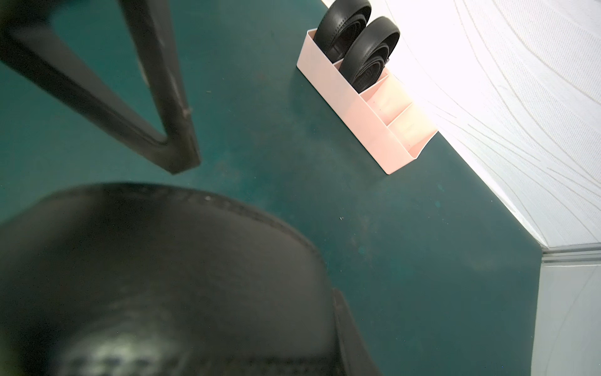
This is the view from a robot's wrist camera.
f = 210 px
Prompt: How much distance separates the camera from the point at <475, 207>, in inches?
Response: 20.5 in

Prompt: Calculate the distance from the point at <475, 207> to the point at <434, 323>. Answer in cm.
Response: 30.4 cm

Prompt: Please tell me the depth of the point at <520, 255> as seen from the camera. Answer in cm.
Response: 51.5 cm

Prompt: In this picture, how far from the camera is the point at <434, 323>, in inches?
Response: 14.4 in

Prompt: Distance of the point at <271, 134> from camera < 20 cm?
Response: No

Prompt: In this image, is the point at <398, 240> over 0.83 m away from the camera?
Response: No

